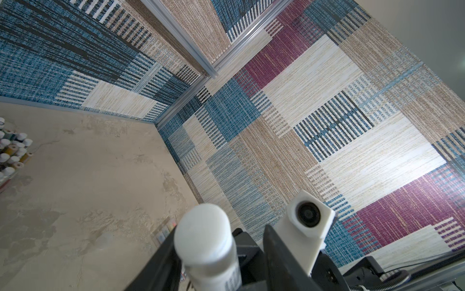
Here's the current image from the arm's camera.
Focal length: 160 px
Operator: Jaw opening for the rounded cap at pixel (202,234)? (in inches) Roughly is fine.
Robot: Side to side, the width of the rounded cap at pixel (202,234) is about 1 inch.
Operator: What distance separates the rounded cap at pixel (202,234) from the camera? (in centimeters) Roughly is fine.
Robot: From where the picture was taken, the rounded cap at pixel (202,234) is about 7 centimeters away.
